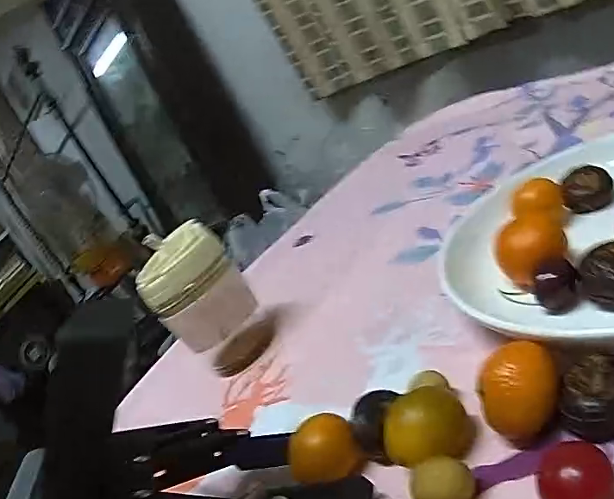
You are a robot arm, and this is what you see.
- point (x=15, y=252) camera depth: 420.8 centimetres
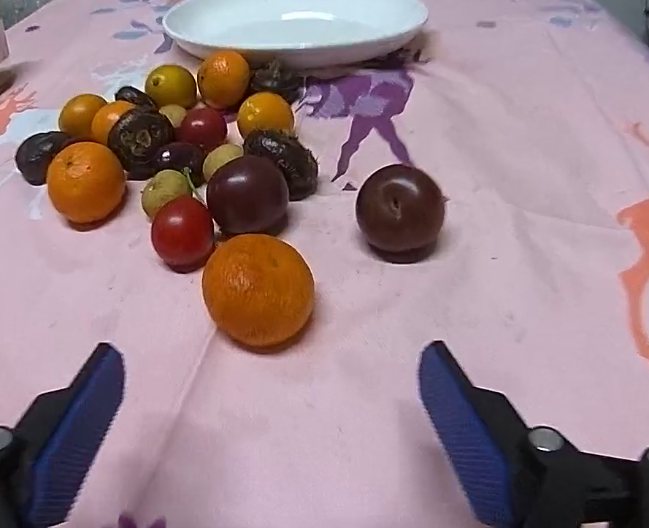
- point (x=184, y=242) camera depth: 18.9 centimetres
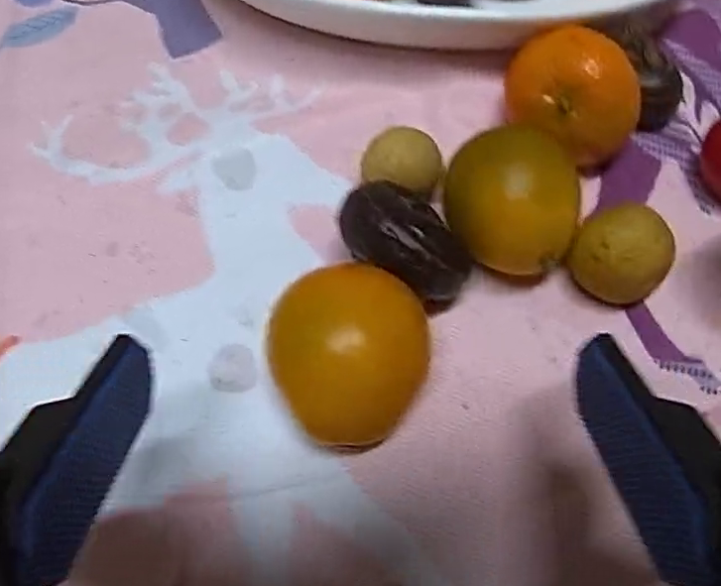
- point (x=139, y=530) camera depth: 13.0 centimetres
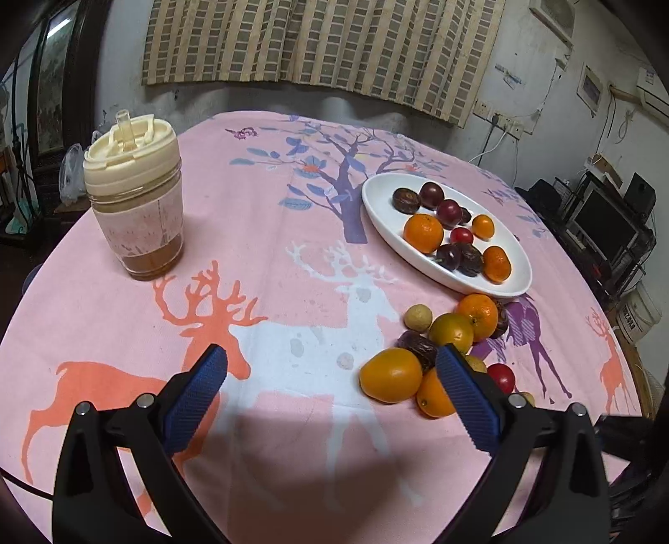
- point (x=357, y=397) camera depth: 15.7 centimetres
